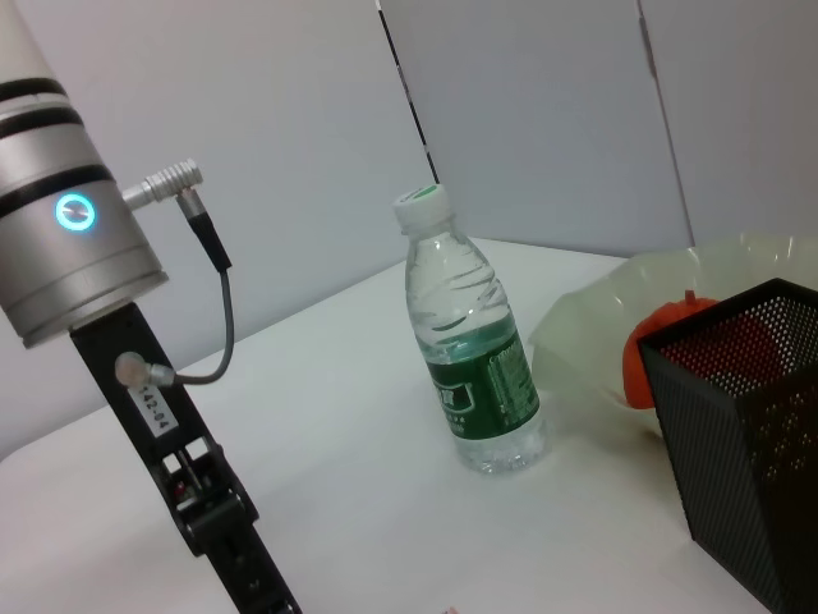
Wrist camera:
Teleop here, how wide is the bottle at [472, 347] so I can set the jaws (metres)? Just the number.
0.058
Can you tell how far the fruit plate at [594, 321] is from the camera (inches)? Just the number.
21.3
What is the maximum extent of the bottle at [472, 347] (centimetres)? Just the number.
17.7
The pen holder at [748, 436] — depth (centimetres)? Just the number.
27.7
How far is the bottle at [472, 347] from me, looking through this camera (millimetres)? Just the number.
442
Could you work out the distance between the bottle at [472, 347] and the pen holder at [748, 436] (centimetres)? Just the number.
18.7
